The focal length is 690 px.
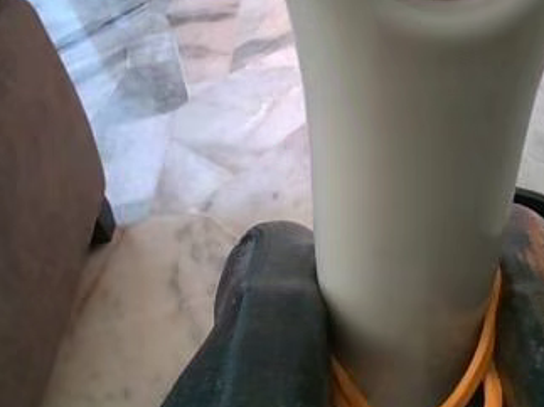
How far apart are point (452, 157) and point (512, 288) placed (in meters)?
0.019

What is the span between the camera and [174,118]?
154.4 centimetres

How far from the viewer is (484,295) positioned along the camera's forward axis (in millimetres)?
72

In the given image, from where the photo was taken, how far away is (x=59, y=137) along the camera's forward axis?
1071 millimetres

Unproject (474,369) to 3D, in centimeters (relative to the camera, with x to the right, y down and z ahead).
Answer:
(2.2, 1.8, 7.1)

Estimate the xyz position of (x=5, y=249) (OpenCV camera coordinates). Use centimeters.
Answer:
(-33.1, 5.9, 90.7)

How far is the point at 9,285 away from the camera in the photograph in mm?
902

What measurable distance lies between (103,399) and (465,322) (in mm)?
1046

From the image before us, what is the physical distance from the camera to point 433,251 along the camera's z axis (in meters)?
0.066

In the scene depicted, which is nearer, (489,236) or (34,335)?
(489,236)

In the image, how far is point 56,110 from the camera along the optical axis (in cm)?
106.9

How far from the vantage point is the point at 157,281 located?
1192 millimetres

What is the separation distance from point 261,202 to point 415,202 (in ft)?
3.919

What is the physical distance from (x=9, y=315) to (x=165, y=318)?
0.928 ft

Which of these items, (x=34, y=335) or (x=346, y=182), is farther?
(x=34, y=335)

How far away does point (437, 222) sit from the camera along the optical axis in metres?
0.064

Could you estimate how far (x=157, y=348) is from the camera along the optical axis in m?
1.084

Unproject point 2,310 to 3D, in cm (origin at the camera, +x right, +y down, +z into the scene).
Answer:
(-32.8, 13.2, 88.5)

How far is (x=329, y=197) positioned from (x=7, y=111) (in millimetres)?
964

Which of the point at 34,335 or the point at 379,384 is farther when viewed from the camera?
the point at 34,335
